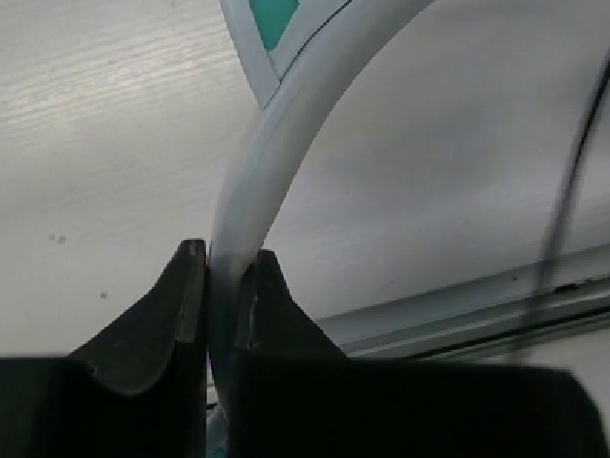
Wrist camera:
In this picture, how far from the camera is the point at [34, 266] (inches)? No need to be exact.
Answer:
Somewhere near 13in.
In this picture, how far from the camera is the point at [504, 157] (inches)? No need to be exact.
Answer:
Somewhere near 12in.
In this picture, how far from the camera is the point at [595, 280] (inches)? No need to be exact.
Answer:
Somewhere near 14in.
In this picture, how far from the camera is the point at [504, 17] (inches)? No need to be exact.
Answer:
Somewhere near 12in.
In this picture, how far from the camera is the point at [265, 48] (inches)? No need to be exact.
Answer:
Somewhere near 4in.
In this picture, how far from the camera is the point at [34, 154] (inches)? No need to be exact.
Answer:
Somewhere near 12in.
